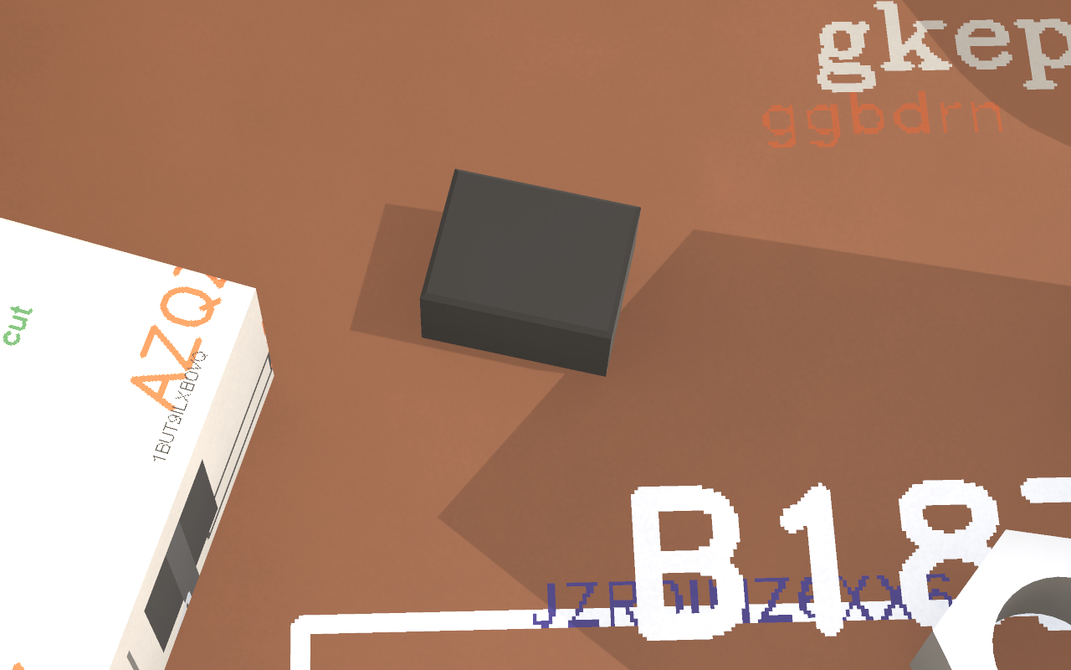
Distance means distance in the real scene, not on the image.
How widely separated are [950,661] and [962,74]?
127mm

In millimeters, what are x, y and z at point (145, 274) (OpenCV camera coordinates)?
(-64, -10, 348)

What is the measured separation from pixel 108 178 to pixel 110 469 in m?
0.083

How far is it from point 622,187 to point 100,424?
0.115 meters

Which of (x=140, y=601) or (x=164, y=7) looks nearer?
(x=140, y=601)

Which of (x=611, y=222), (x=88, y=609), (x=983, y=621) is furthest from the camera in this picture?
(x=611, y=222)

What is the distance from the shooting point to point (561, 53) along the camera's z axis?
0.412 meters

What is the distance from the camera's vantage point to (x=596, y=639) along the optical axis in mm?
363

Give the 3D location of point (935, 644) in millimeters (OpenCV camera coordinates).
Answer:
(65, 51, 346)

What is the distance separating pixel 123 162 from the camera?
399 mm

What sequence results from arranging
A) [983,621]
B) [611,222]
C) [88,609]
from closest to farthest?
[88,609] → [983,621] → [611,222]

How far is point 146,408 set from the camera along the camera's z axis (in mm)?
338

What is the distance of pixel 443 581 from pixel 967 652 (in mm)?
90

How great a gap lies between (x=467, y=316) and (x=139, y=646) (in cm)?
8.2

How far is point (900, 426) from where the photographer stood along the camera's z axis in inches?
15.01

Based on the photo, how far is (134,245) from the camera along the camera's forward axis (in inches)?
15.43

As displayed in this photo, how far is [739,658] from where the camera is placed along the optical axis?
1.189 ft

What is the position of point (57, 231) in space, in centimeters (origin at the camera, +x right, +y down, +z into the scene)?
(-8.9, -1.9, 39.3)

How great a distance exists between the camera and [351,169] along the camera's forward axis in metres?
0.400

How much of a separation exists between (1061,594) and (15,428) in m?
0.175

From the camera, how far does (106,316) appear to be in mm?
344

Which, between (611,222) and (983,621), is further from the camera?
(611,222)
